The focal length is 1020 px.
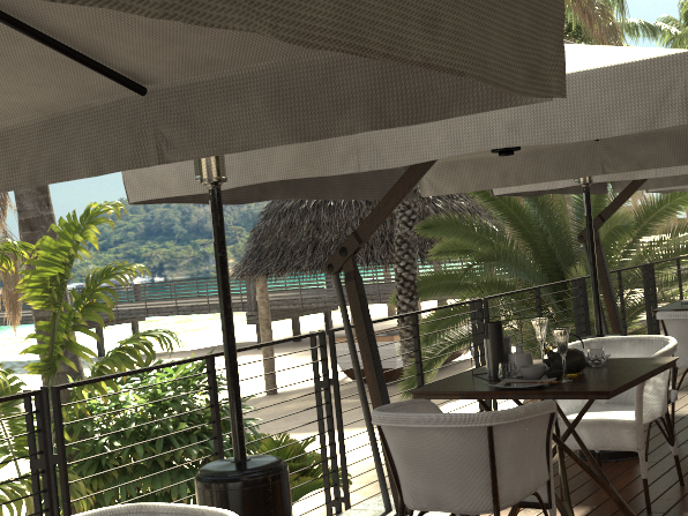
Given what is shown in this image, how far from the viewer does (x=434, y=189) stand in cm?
616

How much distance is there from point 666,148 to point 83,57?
363cm

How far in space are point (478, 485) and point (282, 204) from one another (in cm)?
2132

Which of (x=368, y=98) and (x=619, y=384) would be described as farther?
(x=619, y=384)

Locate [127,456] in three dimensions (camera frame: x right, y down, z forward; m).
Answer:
(-2.13, 1.96, 10.23)

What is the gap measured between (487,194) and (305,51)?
1257 centimetres

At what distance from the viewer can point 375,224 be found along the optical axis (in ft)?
16.3

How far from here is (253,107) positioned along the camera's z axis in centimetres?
259

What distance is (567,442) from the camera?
16.5 feet

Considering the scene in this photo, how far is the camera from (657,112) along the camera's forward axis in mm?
2988

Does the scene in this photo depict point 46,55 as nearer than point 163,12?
No

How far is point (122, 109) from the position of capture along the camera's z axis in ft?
9.34

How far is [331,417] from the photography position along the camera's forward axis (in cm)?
520

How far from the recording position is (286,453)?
425 inches

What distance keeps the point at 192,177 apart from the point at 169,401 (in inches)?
276

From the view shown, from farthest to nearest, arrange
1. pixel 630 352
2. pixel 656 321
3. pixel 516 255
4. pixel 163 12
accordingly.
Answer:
pixel 516 255 → pixel 656 321 → pixel 630 352 → pixel 163 12

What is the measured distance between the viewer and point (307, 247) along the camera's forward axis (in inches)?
924

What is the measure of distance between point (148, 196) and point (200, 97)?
158 centimetres

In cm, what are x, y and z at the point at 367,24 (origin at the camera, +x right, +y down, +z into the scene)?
(3, -33, 147)

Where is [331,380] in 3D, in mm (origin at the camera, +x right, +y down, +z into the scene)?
(-61, 630, 5278)

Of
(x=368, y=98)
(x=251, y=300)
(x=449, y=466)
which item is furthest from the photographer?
(x=251, y=300)

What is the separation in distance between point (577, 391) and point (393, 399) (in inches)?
731

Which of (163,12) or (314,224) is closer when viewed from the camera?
(163,12)
